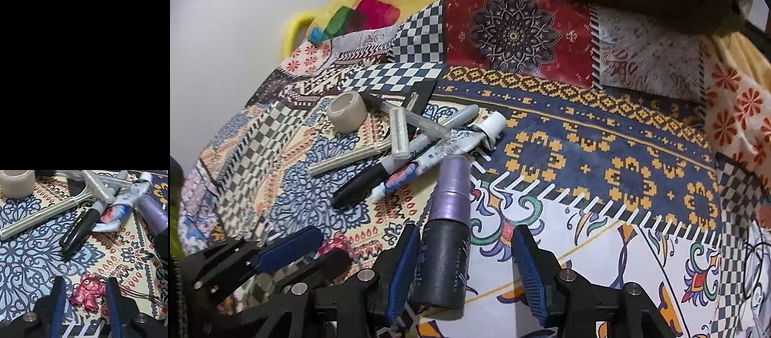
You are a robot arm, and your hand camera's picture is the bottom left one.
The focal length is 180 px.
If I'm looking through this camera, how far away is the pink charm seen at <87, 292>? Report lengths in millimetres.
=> That's 127 millimetres.
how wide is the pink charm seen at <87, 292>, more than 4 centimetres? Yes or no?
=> no
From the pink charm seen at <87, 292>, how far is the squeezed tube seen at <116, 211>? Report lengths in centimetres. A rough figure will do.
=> 8 centimetres
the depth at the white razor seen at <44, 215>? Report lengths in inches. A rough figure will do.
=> Its depth is about 6 inches.
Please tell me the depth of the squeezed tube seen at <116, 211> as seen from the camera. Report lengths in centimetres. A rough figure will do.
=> I'd say 16 centimetres.
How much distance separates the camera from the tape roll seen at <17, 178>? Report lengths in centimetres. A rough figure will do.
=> 16 centimetres from the camera.
